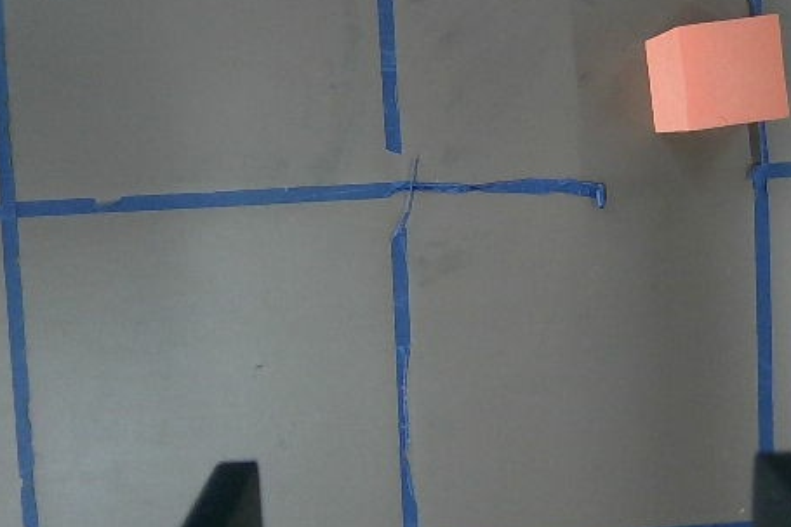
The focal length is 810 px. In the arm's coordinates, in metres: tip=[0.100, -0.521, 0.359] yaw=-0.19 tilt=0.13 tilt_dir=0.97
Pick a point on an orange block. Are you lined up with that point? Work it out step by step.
Orange block: at (718, 73)
Going straight down, the gripper lands at: (437, 284)
Error right in the image ~ 0.160 m
Error up in the image ~ 0.123 m
Image right, in the arm's axes = (cos(yaw), sin(yaw)) = (cos(-0.19), sin(-0.19)) = (0.982, -0.189)
Image up, in the arm's axes = (-sin(yaw), cos(yaw)) = (0.189, 0.982)
Move = error right * image right + error up * image up = 0.160 * (0.982, -0.189) + 0.123 * (0.189, 0.982) = (0.180, 0.091) m
Target = tip + move = (0.100, -0.521) + (0.180, 0.091) = (0.280, -0.430) m
Length of the move = sqrt(0.180**2 + 0.091**2) = 0.202 m
Lined up (within 0.02 m)? 0.202 >= 0.02, so no
